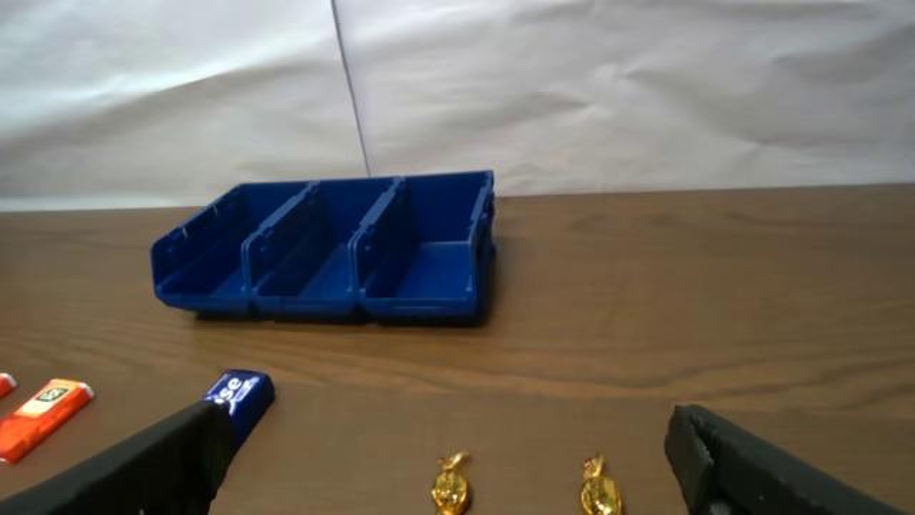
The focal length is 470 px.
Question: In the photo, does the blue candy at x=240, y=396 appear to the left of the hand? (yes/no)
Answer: Yes.

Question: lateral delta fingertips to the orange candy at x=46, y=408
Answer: 30.8cm left or so.

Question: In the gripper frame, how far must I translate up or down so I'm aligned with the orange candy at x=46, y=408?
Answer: Go 18.7cm down.

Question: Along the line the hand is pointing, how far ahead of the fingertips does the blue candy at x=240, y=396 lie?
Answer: Looks like 16.3cm.

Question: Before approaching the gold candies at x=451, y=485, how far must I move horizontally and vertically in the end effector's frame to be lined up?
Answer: Shift 0.4cm left and 16.0cm down.

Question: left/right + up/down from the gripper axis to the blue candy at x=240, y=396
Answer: Shift 15.1cm left and 16.1cm down.

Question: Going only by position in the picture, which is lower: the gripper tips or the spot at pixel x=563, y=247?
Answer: The gripper tips are lower in the picture.

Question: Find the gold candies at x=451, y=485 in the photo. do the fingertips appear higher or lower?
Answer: In the photo, the fingertips appear higher than the gold candies at x=451, y=485.

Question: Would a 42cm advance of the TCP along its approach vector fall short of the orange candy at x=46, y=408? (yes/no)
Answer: No.

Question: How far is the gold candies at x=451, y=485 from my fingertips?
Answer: Close to 18.7cm.

